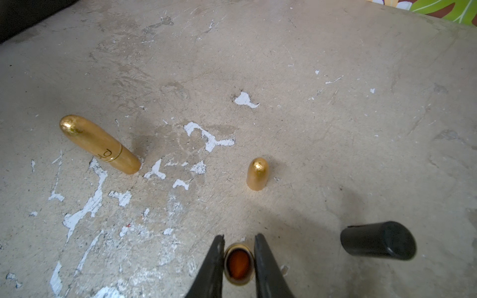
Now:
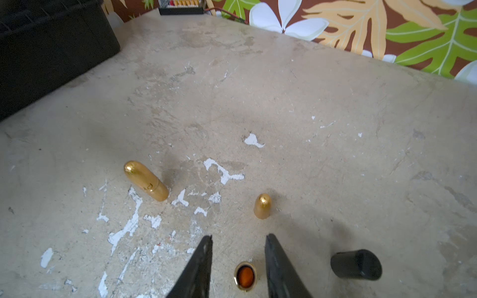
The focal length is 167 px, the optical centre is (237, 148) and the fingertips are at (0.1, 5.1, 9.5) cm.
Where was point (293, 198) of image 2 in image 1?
[294, 165]
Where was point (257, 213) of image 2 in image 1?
[251, 184]
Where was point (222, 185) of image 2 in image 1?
[207, 153]
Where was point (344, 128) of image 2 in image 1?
[354, 83]
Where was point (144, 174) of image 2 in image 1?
[97, 137]
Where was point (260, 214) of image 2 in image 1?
[254, 185]
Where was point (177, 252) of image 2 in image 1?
[151, 234]
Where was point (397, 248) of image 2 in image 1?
[419, 218]
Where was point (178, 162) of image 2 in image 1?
[153, 127]
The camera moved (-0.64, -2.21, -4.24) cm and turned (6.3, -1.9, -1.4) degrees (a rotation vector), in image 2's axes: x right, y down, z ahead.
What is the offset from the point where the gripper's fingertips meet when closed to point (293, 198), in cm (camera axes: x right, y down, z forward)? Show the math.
Same point in image 1: (294, 165)
Lens distortion: small, but non-square pixels can throw off triangulation
Depth by eye: about 20.9 cm
Right of the camera: about 7.0 cm
Down from the camera: about 5.8 cm
Offset = (right, down, depth) - fingertips = (7.0, 5.8, 20.9) - (0.1, 5.1, 9.5) = (6.9, 0.7, 11.4) cm
Between the fingers? no
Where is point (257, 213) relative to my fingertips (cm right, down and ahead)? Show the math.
Same point in image 1: (251, 184)
Lens distortion: small
Without the rotation = (251, 184) rotated by (-6.3, 1.9, 1.4) degrees = (256, 204)
Disparity in y = 204 - 213 = -9 px, too small to triangulate
Depth by eye: about 19.2 cm
Right of the camera: about 2.3 cm
Down from the camera: about 7.0 cm
Offset = (right, down, depth) - fingertips = (2.3, 7.0, 19.2) - (0.1, 5.1, 9.5) = (2.2, 1.9, 9.7) cm
Between the fingers? no
